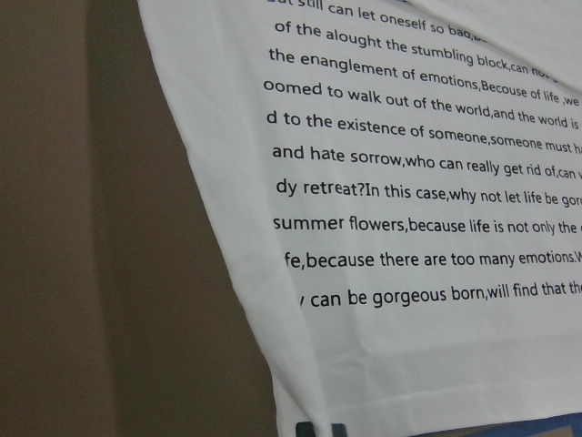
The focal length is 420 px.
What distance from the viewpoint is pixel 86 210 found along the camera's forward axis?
218 mm

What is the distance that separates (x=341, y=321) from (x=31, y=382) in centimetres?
15.9

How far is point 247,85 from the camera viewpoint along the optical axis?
0.874 ft

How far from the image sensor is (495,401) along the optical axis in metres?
0.265

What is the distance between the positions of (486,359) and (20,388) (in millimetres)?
261

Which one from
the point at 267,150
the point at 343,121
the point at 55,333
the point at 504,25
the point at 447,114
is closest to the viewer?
the point at 55,333

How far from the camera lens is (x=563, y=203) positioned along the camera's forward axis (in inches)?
12.93

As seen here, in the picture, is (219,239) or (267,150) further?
(267,150)

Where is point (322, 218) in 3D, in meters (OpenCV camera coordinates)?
(0.019, -0.002, 0.260)

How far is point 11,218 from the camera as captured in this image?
20.6 cm

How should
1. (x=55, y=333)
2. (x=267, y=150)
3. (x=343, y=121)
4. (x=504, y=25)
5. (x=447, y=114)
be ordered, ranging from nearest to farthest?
(x=55, y=333)
(x=267, y=150)
(x=343, y=121)
(x=447, y=114)
(x=504, y=25)

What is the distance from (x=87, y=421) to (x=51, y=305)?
0.057 meters

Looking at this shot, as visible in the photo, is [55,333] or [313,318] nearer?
[55,333]

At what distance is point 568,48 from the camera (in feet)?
1.220

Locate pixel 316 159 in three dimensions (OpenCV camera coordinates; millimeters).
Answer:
(16, -39, 269)

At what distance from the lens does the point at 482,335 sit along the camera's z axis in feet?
0.902

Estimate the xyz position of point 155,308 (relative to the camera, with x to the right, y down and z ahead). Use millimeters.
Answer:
(-70, 45, 217)

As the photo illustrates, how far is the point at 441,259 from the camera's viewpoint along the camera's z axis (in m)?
0.280

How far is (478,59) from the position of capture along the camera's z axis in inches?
13.27

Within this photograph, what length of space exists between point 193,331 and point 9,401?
0.085m

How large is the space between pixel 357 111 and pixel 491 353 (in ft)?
0.596

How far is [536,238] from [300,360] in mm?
220

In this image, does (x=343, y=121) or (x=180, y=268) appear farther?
(x=343, y=121)
